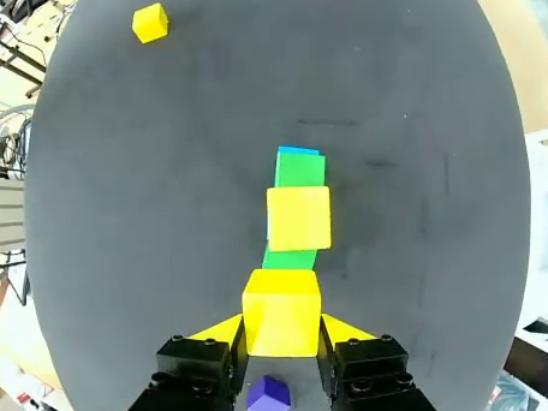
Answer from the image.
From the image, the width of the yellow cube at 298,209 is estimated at 1.1 inches.
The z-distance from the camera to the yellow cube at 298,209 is 4.7 inches.
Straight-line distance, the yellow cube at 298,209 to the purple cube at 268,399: 6.9 inches.
